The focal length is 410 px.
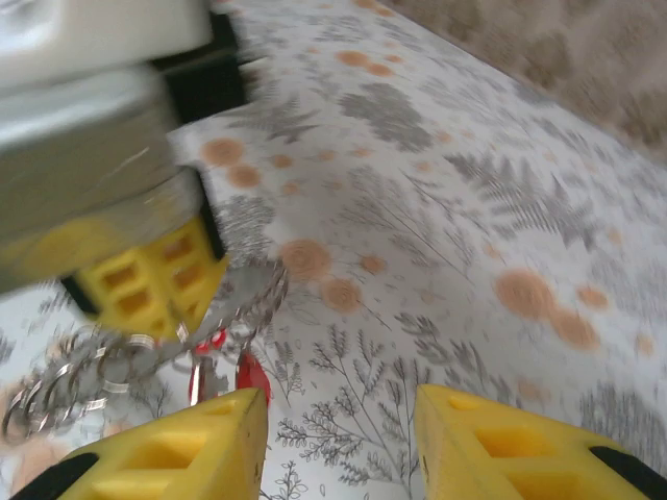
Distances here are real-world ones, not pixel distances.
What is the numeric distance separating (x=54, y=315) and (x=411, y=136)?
1.142 feet

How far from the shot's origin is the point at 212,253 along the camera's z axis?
0.14 meters

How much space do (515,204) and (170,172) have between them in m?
0.37

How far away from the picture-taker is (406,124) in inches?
17.29

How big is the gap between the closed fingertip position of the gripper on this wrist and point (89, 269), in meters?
0.08

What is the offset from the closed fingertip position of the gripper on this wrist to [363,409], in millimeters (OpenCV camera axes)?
(15, 62, 155)

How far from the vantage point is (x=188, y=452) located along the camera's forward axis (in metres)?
0.07

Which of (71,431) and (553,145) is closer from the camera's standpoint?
(71,431)

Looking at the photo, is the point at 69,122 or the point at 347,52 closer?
the point at 69,122

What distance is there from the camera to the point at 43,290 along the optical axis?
278mm

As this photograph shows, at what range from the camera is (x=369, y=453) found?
0.23 m

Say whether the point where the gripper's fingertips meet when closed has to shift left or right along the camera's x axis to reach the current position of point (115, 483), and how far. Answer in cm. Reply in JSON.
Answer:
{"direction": "left", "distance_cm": 3.3}

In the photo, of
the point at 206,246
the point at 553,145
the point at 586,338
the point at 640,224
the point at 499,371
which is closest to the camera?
the point at 206,246

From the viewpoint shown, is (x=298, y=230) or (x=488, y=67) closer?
(x=298, y=230)

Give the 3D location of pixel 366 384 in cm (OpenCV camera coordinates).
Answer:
(1.9, 8.6, 25.8)

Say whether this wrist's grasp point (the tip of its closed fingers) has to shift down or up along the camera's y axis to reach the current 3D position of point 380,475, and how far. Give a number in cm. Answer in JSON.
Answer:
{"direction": "down", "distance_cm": 9.1}

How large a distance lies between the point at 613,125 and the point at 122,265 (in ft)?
1.85

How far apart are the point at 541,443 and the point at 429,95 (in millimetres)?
473

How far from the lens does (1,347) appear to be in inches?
9.90

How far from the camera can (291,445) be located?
233 millimetres

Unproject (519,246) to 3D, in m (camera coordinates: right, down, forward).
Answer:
(0.155, -0.003, 0.343)

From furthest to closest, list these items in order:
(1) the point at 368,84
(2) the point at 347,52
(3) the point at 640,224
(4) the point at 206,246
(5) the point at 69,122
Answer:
(2) the point at 347,52 → (1) the point at 368,84 → (3) the point at 640,224 → (4) the point at 206,246 → (5) the point at 69,122

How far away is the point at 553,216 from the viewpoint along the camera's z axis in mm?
370

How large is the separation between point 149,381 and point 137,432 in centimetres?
20.0

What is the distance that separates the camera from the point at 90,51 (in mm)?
51

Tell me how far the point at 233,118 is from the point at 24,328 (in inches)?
10.34

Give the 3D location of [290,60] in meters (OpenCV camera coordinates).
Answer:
(-0.057, -0.234, 0.502)
